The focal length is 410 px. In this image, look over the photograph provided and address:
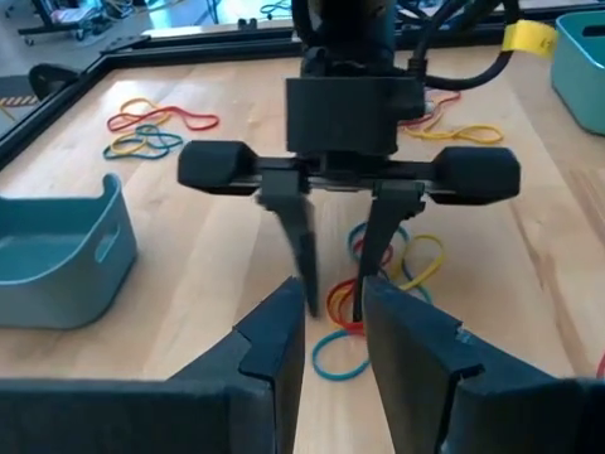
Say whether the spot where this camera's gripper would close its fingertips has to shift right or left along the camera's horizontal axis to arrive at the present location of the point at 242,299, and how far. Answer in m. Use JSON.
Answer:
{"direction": "left", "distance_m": 0.048}

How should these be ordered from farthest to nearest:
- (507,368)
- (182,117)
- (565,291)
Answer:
(182,117) → (565,291) → (507,368)

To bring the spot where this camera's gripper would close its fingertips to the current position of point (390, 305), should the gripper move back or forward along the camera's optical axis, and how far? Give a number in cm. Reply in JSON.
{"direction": "back", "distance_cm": 2.2}

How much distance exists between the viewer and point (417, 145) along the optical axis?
0.379 meters

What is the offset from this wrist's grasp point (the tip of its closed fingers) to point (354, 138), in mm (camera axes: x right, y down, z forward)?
(16, -61, 81)

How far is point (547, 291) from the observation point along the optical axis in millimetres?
248

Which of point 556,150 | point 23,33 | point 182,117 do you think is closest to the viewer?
point 556,150

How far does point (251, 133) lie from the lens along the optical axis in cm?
42.7

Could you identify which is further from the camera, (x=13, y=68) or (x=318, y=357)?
(x=13, y=68)

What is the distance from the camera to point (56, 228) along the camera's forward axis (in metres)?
0.321

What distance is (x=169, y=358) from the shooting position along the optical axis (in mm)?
239

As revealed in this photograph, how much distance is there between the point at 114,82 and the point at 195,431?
643 mm

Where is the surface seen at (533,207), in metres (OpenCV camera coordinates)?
(0.171, -0.014, 0.303)

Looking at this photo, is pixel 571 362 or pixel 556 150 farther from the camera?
pixel 556 150

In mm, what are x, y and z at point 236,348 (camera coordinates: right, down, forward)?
(-11, 20, 67)

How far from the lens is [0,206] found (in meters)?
0.314

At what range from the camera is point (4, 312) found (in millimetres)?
241

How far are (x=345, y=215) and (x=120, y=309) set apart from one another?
17.5 cm

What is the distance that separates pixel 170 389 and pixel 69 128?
0.539 meters

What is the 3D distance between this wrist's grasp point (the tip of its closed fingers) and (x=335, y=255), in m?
0.178

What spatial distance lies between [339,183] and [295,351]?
0.176 metres

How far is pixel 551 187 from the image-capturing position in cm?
31.8

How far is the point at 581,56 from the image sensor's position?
353 mm

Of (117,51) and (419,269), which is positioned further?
(117,51)

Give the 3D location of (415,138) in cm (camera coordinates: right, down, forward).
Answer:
(10.6, -8.4, 38.9)

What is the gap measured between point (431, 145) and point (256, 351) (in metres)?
0.348

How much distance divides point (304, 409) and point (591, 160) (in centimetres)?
30.7
